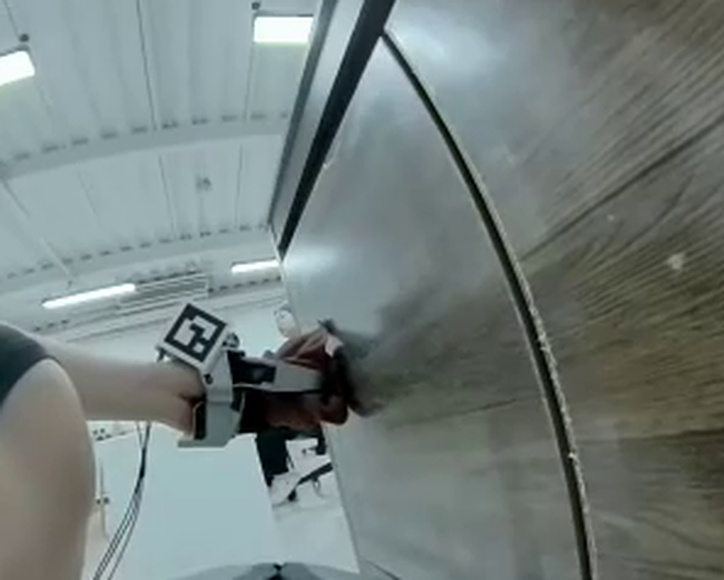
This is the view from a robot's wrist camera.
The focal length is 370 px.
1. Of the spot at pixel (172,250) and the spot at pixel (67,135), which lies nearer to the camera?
spot at pixel (67,135)
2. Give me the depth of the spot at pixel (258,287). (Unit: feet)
15.8
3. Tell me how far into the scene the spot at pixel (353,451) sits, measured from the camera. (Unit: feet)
1.4
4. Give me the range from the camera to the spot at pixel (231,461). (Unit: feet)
5.2
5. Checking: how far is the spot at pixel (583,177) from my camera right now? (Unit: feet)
0.5
